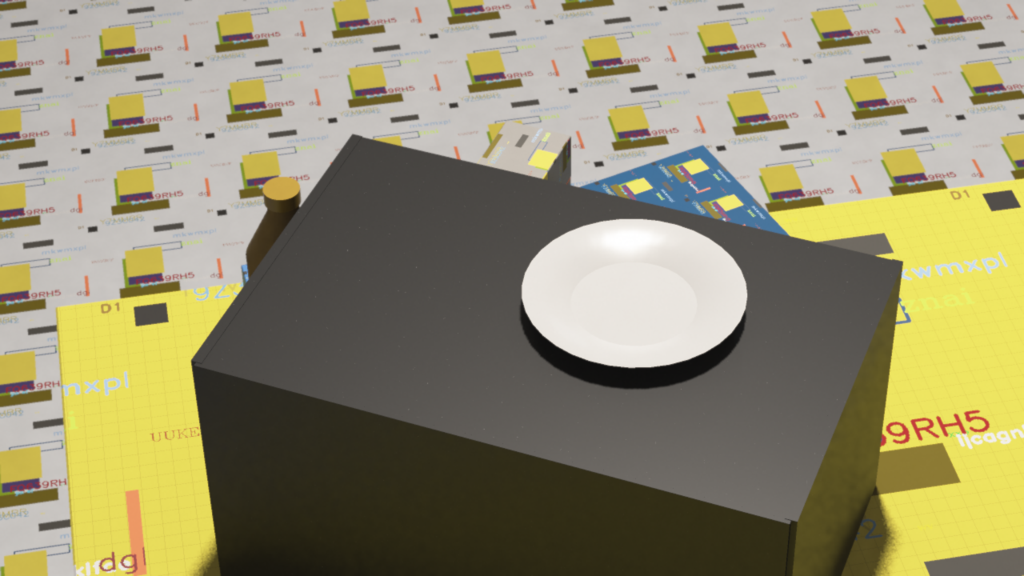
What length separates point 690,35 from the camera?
3681 mm

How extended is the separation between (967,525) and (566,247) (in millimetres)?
416

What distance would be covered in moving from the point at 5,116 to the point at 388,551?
6.338 ft

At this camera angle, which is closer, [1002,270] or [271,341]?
[271,341]

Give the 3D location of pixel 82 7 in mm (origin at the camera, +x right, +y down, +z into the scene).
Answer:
(-675, -440, 3761)

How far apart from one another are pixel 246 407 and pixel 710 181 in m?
0.559

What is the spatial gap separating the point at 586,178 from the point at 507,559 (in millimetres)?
1715

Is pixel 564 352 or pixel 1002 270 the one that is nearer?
pixel 564 352

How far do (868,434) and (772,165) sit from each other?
5.289 feet

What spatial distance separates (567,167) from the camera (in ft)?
6.770

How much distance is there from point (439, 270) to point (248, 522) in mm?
243

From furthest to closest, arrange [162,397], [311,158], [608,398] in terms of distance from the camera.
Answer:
[311,158], [162,397], [608,398]

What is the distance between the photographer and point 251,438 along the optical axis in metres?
1.766

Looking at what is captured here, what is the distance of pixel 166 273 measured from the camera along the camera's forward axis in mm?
3277

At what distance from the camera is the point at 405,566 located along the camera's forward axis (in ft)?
5.886

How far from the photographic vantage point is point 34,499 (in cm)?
295.8

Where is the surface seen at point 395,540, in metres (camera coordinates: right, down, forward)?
(-0.086, 0.187, 1.779)

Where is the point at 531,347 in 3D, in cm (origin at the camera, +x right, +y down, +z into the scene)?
(1.4, 4.3, 174.7)

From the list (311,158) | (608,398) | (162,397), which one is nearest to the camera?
(608,398)

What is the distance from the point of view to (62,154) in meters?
3.478

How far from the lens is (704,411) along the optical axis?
1.695 metres

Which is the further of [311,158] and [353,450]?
[311,158]

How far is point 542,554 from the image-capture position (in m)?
1.727
